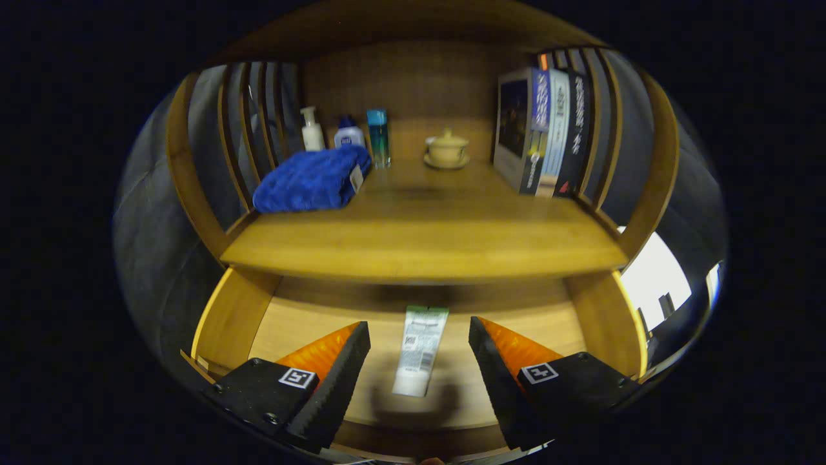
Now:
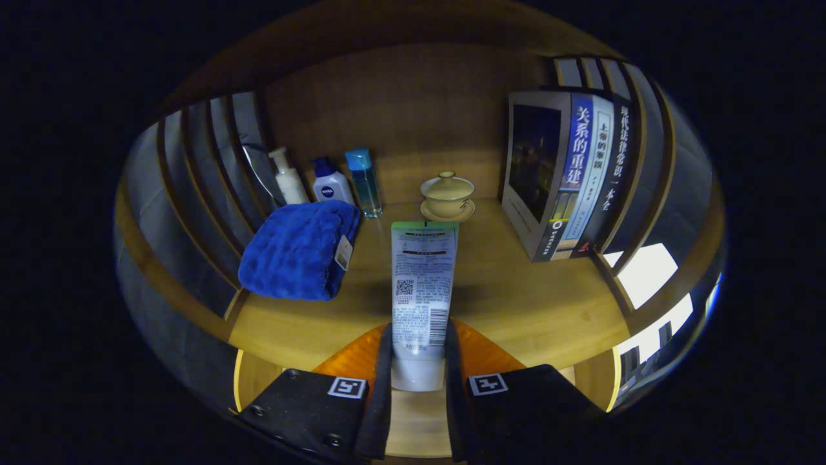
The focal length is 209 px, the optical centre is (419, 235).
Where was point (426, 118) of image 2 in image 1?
[434, 94]
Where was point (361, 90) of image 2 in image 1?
[385, 69]
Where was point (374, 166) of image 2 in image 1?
[388, 124]
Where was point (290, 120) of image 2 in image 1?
[322, 88]
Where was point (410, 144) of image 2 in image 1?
[420, 112]
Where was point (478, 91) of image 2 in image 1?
[475, 77]
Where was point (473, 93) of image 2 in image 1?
[471, 78]
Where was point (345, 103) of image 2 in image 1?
[372, 78]
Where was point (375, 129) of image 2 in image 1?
[393, 99]
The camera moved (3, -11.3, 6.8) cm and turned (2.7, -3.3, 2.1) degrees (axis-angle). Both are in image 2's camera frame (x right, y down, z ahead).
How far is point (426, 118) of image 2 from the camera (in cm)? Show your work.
Same point in image 1: (434, 94)
Lens distortion: too large to triangulate
Depth by eye ≈ 30.0 cm
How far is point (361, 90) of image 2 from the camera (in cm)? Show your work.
Same point in image 1: (385, 69)
Lens distortion: too large to triangulate
Depth by eye ≈ 25.8 cm
